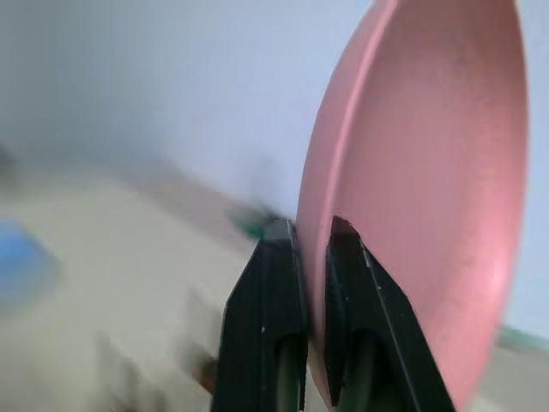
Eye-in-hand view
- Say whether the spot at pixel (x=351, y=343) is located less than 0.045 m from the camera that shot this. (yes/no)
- No
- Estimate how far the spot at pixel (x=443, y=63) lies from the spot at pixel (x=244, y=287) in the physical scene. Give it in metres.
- 0.13 m
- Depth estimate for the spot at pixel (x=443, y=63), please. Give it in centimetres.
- 14 cm
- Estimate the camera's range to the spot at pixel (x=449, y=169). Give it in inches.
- 7 in
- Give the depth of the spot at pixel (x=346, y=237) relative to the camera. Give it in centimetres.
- 8 cm
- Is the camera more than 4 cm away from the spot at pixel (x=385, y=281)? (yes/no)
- Yes
